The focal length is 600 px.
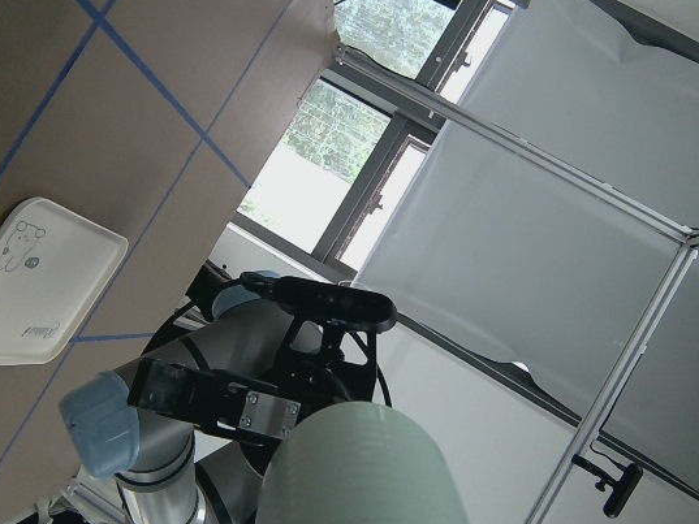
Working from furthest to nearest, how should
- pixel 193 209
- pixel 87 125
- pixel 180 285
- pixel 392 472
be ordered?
pixel 180 285
pixel 193 209
pixel 87 125
pixel 392 472

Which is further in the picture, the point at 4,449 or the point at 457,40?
the point at 457,40

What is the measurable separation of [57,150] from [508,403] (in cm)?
223.9

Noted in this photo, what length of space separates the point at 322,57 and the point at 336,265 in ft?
5.11

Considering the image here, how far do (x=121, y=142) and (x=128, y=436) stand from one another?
1.466 feet

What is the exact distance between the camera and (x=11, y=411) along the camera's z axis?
902 mm

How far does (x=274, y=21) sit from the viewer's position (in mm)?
1005

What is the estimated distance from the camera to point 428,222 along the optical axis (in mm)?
2665

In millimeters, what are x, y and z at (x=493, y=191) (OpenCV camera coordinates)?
(629, -307, 2657)

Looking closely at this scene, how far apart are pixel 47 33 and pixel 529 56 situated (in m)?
2.57

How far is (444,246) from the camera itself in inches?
104.49

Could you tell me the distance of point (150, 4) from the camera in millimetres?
673

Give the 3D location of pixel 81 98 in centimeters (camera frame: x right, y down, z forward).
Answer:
(-29.7, -18.2, 65.3)

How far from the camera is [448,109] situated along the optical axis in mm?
1378

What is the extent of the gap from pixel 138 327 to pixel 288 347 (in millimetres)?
883

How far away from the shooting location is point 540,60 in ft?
9.04

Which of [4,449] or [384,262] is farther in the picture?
[384,262]

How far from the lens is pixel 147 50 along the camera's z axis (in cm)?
71.6

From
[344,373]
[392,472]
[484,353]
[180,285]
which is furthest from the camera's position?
[484,353]

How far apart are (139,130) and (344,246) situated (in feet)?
6.75

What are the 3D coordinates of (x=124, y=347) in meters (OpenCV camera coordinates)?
(-0.452, 0.173, 1.201)

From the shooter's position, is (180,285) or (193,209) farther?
(180,285)

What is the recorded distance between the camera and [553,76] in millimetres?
2749
